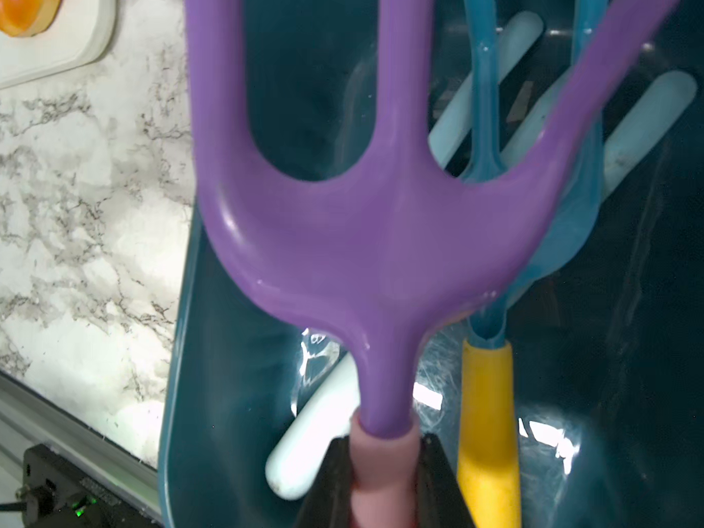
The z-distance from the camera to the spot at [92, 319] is 29.0 centimeters.
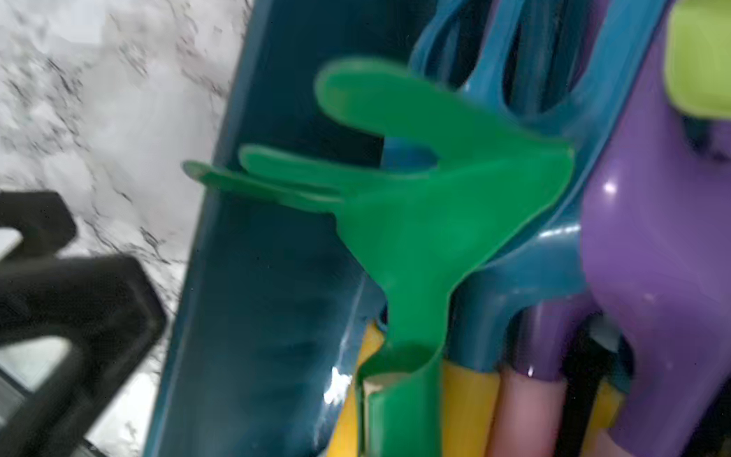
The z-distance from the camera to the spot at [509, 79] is 11.0 centimeters.
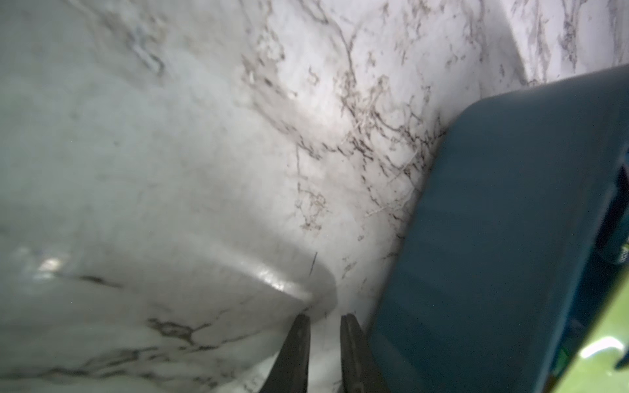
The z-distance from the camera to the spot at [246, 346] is 8.4 centimeters.
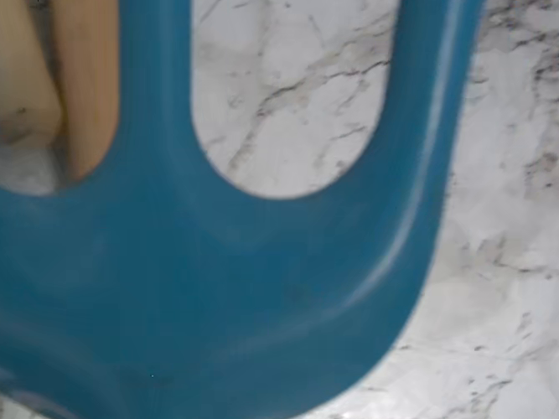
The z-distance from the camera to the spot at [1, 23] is 15.9 centimeters.
